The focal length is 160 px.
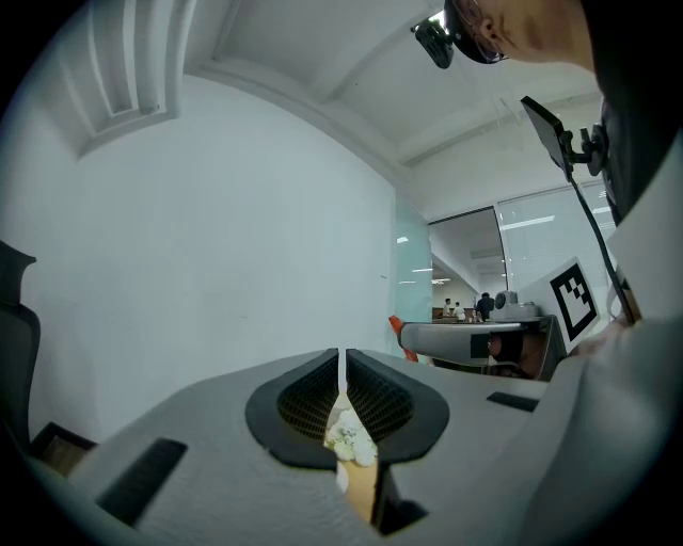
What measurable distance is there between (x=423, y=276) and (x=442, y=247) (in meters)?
1.600

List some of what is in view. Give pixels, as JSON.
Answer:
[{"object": "white flowers", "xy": [350, 439]}]

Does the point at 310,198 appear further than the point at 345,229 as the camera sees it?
No

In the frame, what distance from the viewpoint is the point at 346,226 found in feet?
3.748

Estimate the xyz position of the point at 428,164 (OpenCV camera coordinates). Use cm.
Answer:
(135.0, -166.0, 205.2)

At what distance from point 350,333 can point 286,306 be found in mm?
489

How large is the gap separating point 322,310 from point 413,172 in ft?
8.533

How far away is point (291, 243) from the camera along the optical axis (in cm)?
87.4

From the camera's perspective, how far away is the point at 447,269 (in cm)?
309.9

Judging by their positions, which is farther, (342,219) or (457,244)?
(457,244)

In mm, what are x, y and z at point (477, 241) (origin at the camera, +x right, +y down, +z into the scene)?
(3905, -861, 3780)

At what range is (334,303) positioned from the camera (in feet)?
3.300

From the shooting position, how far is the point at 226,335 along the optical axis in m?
0.616

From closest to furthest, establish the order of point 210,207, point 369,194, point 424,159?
1. point 210,207
2. point 369,194
3. point 424,159

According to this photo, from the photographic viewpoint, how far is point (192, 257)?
56.1cm

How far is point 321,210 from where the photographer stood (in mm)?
1023

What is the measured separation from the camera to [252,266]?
0.730 metres

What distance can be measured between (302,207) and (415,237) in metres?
1.298
